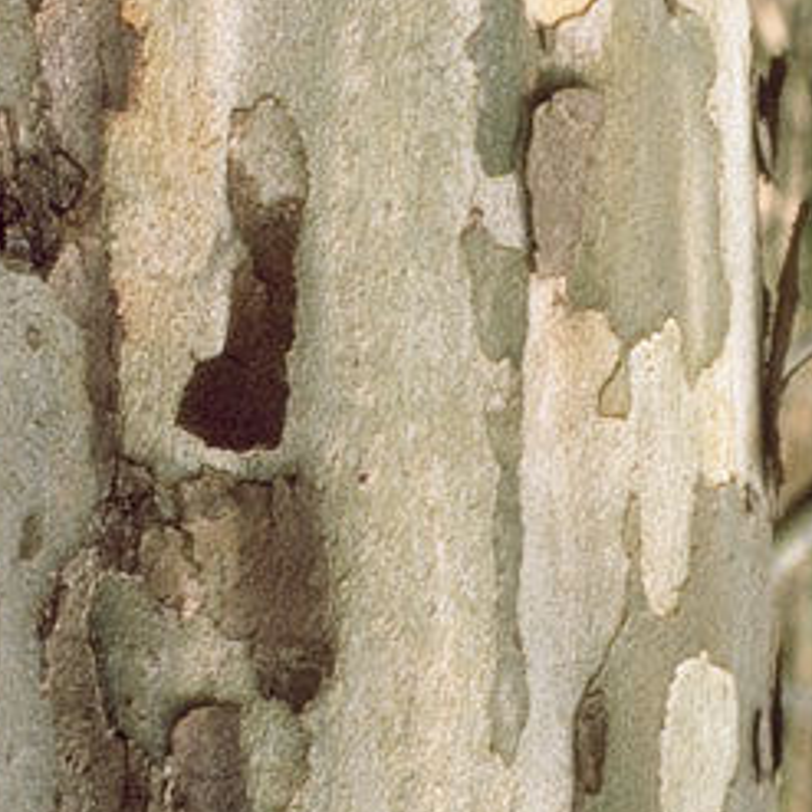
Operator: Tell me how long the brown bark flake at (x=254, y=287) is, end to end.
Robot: It measures roughly 9.2 cm.
